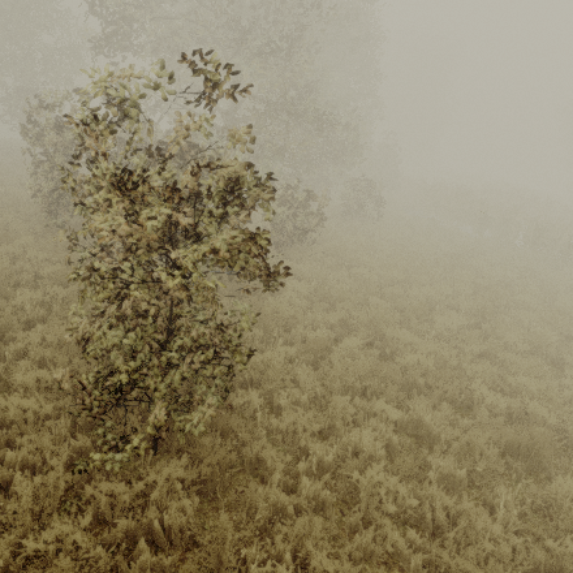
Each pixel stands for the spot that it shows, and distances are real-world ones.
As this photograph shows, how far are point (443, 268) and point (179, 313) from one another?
1181 cm

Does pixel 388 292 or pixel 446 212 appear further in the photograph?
pixel 446 212

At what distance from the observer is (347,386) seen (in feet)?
23.2

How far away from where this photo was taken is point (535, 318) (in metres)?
11.1

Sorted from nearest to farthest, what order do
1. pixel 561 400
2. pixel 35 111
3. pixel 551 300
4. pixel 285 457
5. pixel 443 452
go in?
pixel 285 457, pixel 443 452, pixel 561 400, pixel 35 111, pixel 551 300

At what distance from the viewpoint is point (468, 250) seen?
18.0m

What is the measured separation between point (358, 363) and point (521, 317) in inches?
232

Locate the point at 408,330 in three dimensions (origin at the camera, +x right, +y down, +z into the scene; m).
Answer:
(2.63, 0.93, 9.64)

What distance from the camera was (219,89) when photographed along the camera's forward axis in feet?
10.3

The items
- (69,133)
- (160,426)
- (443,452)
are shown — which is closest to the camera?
(160,426)

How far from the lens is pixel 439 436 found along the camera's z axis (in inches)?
250

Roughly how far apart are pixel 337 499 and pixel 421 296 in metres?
7.27

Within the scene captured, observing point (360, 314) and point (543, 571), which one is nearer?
point (543, 571)

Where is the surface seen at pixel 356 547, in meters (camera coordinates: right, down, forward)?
(0.69, 2.68, 4.57)

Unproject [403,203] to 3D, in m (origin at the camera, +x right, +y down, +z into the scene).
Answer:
(8.18, -6.01, 30.72)

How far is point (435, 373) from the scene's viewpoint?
24.7ft

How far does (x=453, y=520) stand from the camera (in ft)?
16.6

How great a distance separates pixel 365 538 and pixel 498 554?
50.8 inches

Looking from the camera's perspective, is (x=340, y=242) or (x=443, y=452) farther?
(x=340, y=242)

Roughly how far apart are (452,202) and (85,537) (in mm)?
24383

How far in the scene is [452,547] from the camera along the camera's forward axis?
4.51 meters

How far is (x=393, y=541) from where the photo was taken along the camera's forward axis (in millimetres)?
4515

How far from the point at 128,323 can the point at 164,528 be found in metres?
2.13
